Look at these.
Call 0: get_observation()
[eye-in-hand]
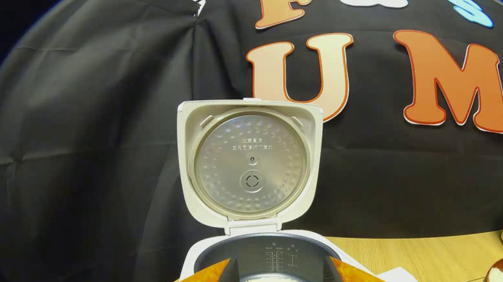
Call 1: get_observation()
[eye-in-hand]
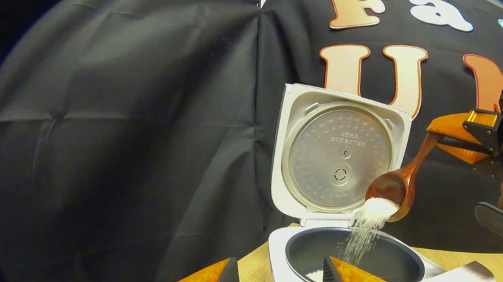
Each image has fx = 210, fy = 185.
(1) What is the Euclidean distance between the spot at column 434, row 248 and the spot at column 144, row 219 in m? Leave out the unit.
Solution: 0.880
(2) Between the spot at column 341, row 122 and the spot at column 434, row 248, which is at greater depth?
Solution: spot at column 434, row 248
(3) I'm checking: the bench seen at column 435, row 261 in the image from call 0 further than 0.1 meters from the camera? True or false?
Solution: True.
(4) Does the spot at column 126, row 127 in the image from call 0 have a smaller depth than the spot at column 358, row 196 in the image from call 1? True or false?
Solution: False.
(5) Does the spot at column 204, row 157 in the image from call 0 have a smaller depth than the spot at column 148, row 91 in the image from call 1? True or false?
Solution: True.
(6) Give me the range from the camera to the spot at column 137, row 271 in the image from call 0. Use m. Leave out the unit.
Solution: 0.480
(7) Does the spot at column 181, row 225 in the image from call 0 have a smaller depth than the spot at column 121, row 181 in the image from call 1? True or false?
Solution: False.
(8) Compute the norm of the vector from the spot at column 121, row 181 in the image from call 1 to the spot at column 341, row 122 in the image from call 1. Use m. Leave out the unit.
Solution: 0.514
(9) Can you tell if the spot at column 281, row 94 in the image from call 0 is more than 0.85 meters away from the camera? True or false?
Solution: False.
